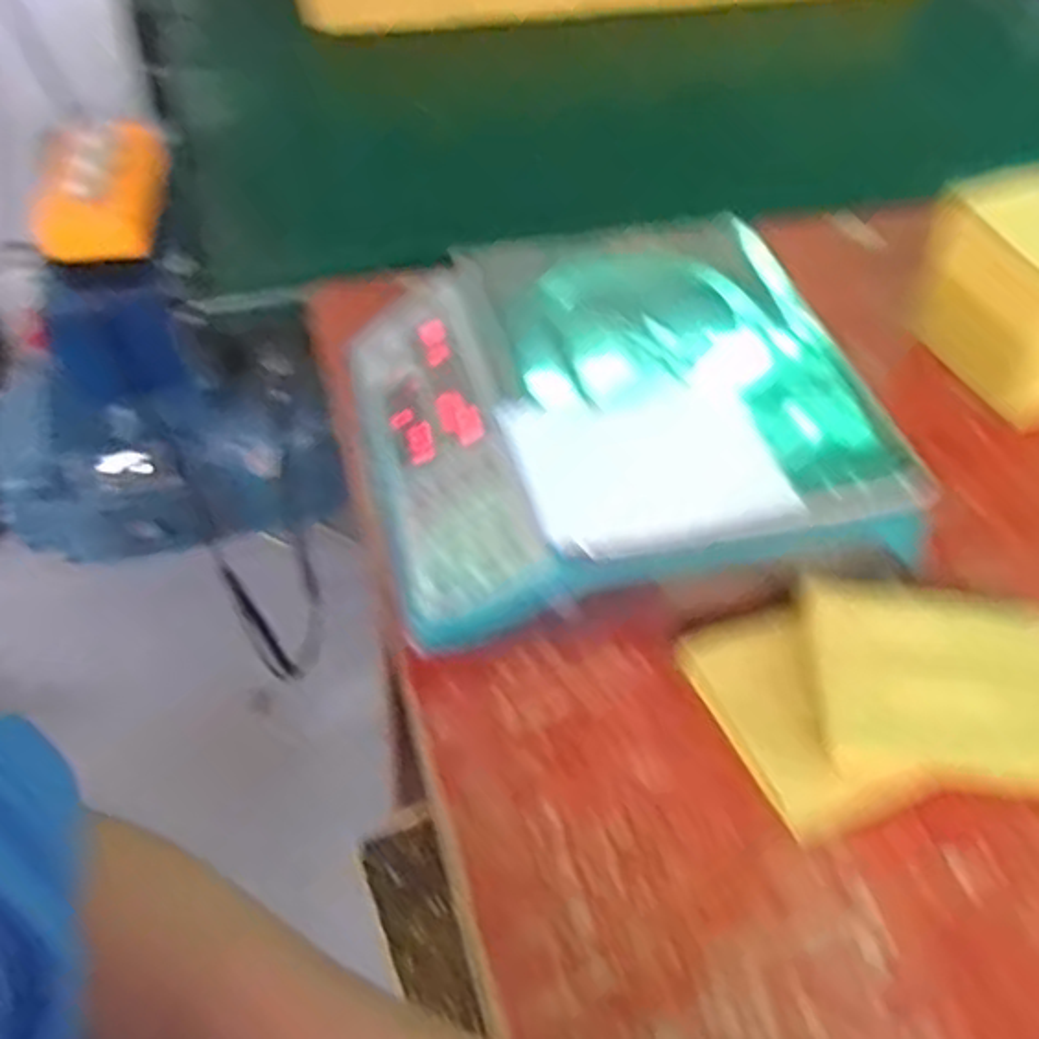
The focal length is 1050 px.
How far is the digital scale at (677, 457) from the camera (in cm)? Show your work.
Edges: (387, 554), (918, 457)
Physical span ≈ 37.0 cm
Span in pixels = √((918 - 387)² + (554 - 457)²) = 540 px
Distance = focal length × physical span / span in pixels = 1050 × 37.0 / 540 = 71.9 cm
